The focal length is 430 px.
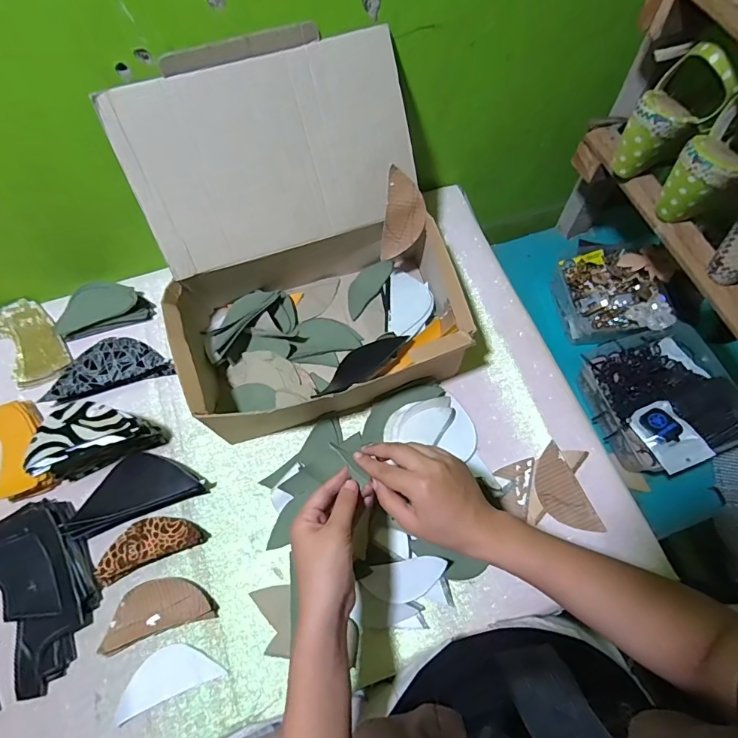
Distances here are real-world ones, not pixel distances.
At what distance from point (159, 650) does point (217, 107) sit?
587 mm

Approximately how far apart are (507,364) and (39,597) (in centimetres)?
60.1

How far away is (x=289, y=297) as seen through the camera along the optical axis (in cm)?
62.2

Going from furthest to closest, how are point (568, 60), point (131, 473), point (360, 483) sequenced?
point (568, 60), point (131, 473), point (360, 483)

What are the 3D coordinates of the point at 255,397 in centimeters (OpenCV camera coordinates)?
(-14.2, 3.8, 55.5)

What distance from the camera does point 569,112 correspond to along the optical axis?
2.129 feet

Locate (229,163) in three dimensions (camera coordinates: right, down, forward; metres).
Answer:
(-0.155, -0.231, 0.503)

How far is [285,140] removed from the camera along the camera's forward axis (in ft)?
1.646

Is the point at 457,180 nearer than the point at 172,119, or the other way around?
the point at 172,119

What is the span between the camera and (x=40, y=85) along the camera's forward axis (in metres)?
0.505

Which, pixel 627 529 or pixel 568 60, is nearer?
pixel 627 529

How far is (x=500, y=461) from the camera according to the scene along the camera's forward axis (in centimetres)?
52.1

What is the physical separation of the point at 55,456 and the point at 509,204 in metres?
0.771

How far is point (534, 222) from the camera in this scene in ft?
2.693

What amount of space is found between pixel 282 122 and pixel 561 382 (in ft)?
1.500

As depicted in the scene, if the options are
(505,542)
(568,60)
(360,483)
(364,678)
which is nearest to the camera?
(505,542)

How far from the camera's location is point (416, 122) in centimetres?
58.1

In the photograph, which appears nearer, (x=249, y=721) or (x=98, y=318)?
(x=249, y=721)

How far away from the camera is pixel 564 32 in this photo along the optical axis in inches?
21.97

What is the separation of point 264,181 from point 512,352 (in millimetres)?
379

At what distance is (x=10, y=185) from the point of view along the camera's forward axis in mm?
544

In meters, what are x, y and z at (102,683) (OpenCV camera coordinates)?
(-0.278, 0.331, 0.456)

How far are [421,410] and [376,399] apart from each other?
0.060 meters
